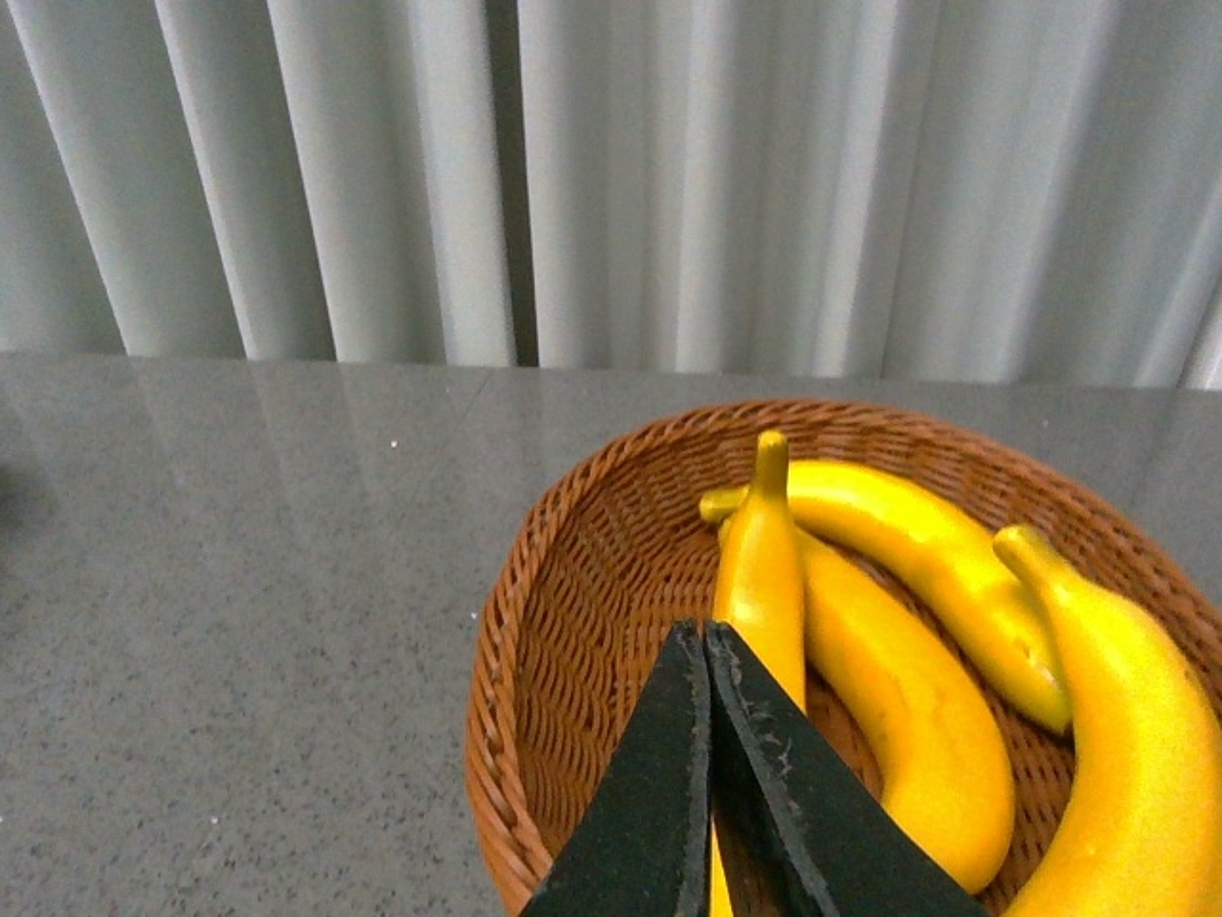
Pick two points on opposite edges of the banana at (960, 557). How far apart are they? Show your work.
Actual size ≈ 4.1 cm
Opposite edges: (924, 600), (984, 530)
Size in the image = √((984 − 924)² + (600 − 530)²) = 92 px
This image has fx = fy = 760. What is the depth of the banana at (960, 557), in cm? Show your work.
Distance = focal length × actual size ÷ size in the image = 760 × 4.1 ÷ 92 = 33.9 cm
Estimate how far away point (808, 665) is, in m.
0.319
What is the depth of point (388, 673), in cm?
33.5
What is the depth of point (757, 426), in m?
0.408
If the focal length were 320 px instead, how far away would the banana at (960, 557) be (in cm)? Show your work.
Distance = focal length × actual size ÷ size in the image = 320 × 4.1 ÷ 92 = 14.3 cm
